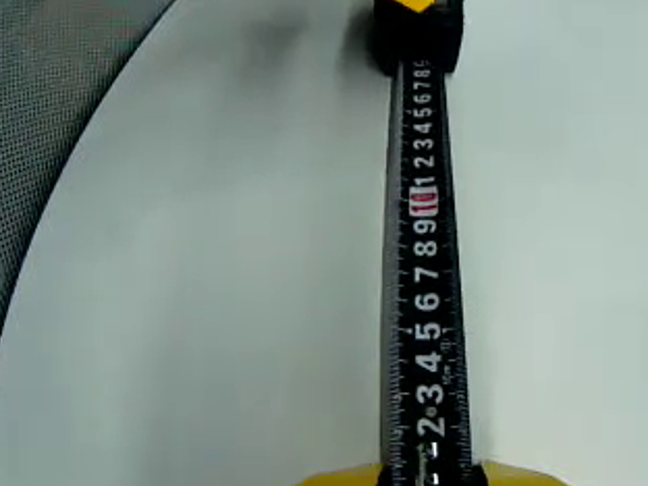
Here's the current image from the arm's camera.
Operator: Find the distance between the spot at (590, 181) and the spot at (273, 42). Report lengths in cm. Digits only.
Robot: 20.6
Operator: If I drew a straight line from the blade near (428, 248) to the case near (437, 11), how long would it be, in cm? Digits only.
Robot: 11.9
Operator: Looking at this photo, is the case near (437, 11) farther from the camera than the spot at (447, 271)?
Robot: Yes.
